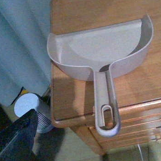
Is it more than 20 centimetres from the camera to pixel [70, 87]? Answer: yes
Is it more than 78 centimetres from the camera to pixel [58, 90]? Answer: no
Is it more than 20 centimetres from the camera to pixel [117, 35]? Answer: yes
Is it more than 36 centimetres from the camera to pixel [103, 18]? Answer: yes
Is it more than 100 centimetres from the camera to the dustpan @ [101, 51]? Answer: no
